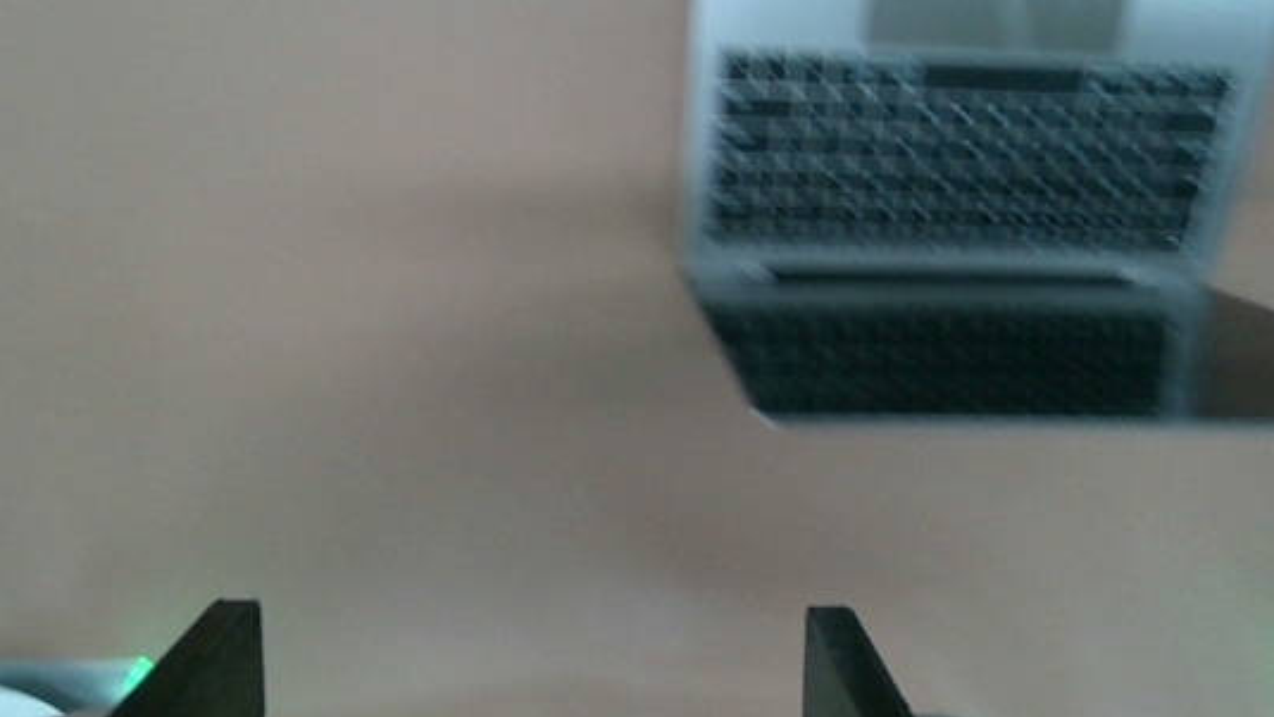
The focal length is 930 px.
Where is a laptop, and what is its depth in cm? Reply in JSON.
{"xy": [994, 134], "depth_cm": 48.1}
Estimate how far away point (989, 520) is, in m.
0.568
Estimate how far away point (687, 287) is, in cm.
50.7
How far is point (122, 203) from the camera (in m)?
0.476
